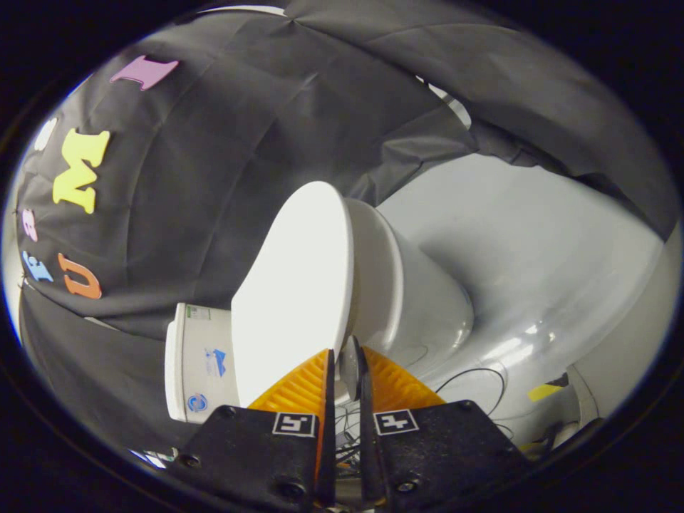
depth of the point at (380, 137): 77 centimeters
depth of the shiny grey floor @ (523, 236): 46 centimeters
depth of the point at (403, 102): 60 centimeters
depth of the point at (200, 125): 55 centimeters
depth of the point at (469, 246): 58 centimeters
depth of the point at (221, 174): 73 centimeters
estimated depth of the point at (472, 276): 54 centimeters
